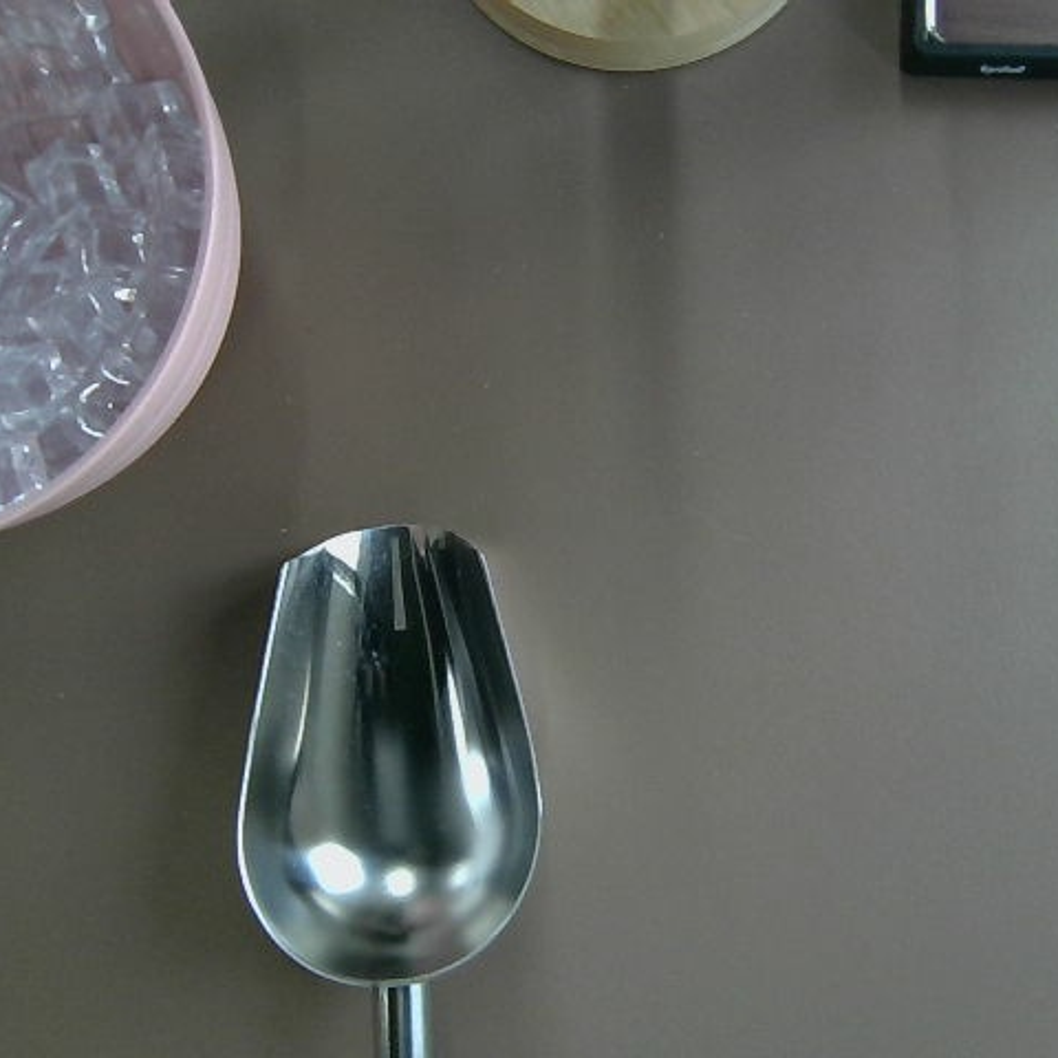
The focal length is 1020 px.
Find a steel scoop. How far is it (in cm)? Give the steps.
Location: (389, 794)
Endpoints: (365, 985), (430, 529)
Apparent size = √((430 − 365)² + (985 − 529)²) = 461 px
Real size ≈ 14.8 cm
Depth = focal length × real size / apparent size = 1020 × 14.8 / 461 = 32.7 cm
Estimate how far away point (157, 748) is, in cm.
36.1
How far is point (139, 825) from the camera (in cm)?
36.1
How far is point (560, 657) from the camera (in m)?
0.360
